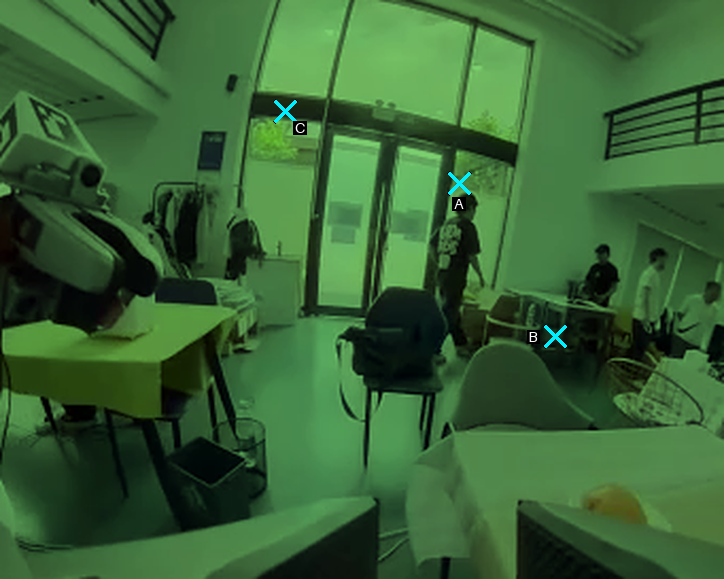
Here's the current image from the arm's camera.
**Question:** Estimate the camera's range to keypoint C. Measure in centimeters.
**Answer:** 394 centimeters.

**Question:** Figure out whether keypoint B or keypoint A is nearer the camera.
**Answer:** Keypoint B.

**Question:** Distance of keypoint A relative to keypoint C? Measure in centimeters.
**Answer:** 241 centimeters.

